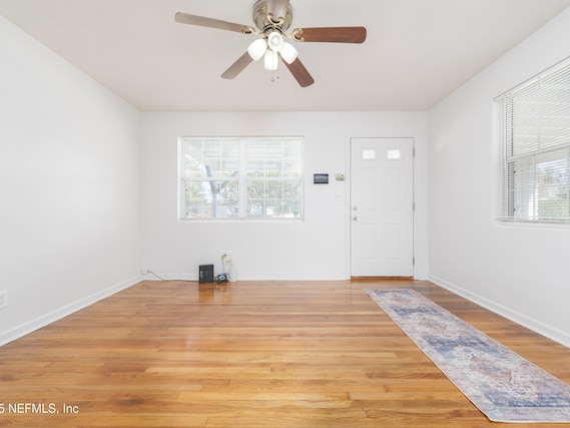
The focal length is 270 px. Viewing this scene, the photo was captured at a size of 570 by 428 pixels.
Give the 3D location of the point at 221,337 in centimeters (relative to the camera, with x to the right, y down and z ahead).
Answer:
(-52, 102, 224)

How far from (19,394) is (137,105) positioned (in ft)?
11.8

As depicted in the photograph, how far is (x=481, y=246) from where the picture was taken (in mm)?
2980

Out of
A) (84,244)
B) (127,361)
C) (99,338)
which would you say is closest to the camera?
(127,361)

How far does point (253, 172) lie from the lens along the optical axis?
168 inches

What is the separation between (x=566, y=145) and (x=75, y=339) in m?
4.24

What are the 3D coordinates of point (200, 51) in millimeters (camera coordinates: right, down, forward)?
(-802, -1550, 2578)

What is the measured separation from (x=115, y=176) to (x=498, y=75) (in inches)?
181

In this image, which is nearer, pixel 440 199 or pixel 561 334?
pixel 561 334

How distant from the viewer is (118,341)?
7.16 feet

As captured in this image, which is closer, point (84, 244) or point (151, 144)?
point (84, 244)

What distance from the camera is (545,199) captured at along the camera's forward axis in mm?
2305

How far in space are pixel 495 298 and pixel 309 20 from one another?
3.19 meters

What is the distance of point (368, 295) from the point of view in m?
3.36

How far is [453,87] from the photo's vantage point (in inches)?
132

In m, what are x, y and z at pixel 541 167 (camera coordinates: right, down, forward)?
(2.27, -0.41, 2.35)

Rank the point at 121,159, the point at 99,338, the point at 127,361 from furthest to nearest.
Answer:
the point at 121,159 > the point at 99,338 > the point at 127,361

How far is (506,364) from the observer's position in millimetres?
1776

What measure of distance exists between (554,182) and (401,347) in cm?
189

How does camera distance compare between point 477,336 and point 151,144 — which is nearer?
point 477,336

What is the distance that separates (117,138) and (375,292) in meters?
3.97

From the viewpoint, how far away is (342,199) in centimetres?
414

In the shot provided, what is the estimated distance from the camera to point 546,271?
2.21 metres
